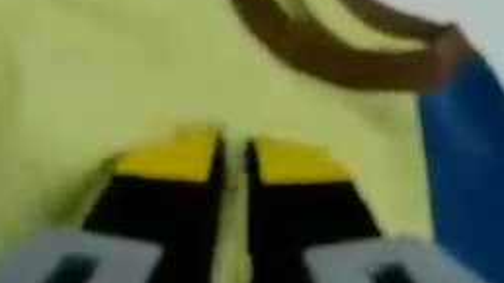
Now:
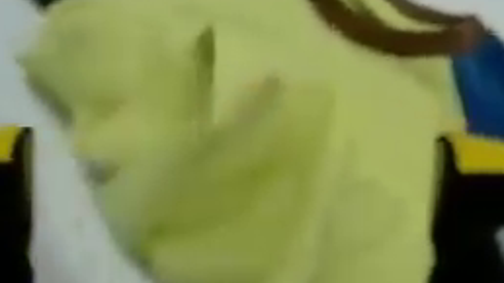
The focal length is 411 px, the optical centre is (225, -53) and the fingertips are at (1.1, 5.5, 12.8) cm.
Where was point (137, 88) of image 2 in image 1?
out of view
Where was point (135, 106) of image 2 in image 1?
out of view
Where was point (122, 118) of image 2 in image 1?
out of view
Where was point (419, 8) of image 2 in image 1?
[380, 9]
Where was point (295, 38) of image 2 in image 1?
[206, 50]
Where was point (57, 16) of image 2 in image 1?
out of view
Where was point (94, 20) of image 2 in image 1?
out of view
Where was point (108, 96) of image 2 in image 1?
out of view
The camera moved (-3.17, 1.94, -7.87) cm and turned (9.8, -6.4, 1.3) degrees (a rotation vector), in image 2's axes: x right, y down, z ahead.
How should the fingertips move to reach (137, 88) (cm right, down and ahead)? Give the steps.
In image 1: out of view, so can't triangulate
Depth by eye ~ 20.6 cm
Right of the camera ~ -4.7 cm
Down from the camera ~ 7.5 cm
Offset = (right, down, depth) - fingertips = (-4.7, 7.5, 20.6) - (1.1, 5.5, 12.8) = (-5.8, 2.0, 7.8) cm
Between the fingers? no
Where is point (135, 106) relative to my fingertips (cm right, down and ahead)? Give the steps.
In image 1: out of view, so can't triangulate
Depth by eye ~ 19.7 cm
Right of the camera ~ -4.6 cm
Down from the camera ~ 8.2 cm
Offset = (right, down, depth) - fingertips = (-4.6, 8.2, 19.7) - (1.1, 5.5, 12.8) = (-5.7, 2.7, 6.9) cm
Between the fingers? no
